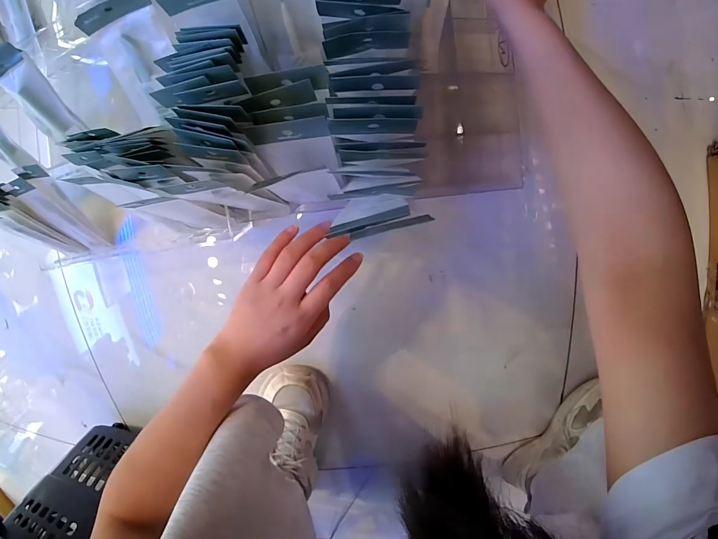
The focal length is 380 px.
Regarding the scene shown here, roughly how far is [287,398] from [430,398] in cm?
20.6

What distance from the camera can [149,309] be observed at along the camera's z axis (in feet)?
8.626

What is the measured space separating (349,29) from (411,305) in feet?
1.131

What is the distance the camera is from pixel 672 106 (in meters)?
0.368

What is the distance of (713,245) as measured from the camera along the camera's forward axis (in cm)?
42.5

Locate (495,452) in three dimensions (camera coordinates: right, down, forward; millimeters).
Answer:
(232, 326, 573)

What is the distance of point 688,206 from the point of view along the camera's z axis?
16.69 inches

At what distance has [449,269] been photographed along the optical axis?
0.463 meters

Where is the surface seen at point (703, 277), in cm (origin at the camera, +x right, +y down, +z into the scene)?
(61.4, 2.7, 46.2)

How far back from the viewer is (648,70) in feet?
1.171

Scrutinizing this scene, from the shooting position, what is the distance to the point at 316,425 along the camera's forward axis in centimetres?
48.7

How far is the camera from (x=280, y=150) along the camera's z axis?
30.4cm

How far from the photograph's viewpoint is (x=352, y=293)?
0.476 metres

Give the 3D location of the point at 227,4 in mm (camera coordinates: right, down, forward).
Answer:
(-110, -206, 230)
